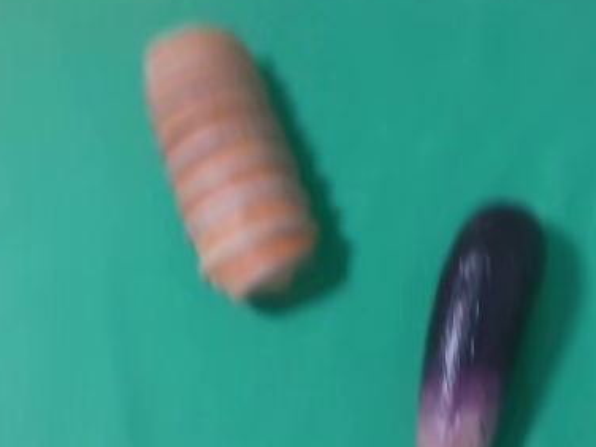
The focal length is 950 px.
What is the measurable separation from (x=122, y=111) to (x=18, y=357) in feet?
0.48

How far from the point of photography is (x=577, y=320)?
43.8 centimetres

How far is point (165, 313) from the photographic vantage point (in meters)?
0.48

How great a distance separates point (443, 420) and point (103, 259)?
0.659 ft

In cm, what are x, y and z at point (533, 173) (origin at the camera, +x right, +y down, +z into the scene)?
(11.7, -2.5, 47.3)

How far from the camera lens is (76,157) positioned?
1.737 feet

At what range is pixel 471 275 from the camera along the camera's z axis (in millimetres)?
421

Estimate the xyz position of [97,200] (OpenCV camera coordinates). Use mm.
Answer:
(-107, -12, 516)

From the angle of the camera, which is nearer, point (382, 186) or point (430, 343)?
point (430, 343)

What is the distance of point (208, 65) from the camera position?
0.48 m

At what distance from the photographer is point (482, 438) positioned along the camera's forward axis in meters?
0.40

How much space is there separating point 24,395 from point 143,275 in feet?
0.27

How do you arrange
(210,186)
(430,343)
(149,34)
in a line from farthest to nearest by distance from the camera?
1. (149,34)
2. (210,186)
3. (430,343)

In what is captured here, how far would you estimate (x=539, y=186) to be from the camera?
469 millimetres

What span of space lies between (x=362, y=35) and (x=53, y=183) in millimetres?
185

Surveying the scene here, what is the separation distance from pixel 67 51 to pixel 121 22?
0.04m

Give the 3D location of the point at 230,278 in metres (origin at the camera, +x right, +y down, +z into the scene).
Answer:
(-0.032, 0.026, 0.452)

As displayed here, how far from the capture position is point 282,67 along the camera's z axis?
526 mm

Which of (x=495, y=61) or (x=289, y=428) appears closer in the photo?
(x=289, y=428)

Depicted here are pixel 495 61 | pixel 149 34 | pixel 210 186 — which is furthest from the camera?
pixel 149 34

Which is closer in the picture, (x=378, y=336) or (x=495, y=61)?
(x=378, y=336)

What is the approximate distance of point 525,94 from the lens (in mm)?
491

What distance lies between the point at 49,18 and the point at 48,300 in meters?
0.17
